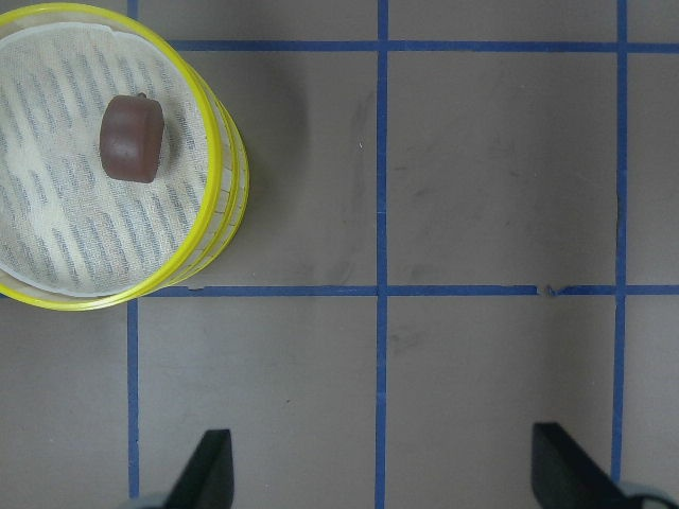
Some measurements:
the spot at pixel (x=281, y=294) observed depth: 0.481 meters
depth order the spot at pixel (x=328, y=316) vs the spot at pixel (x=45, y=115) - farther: the spot at pixel (x=328, y=316)
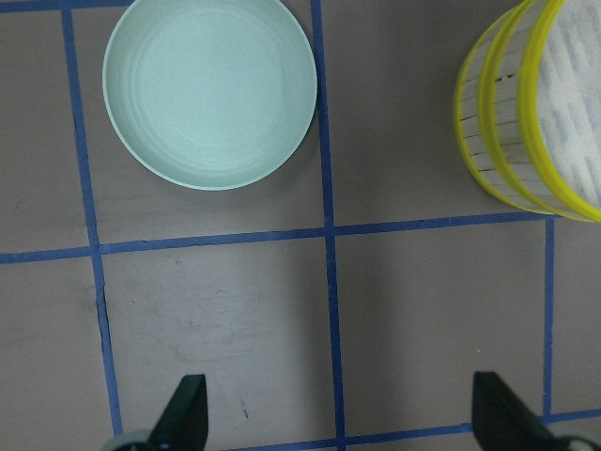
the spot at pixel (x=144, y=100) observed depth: 0.425 meters
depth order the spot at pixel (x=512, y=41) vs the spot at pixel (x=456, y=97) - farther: the spot at pixel (x=456, y=97)
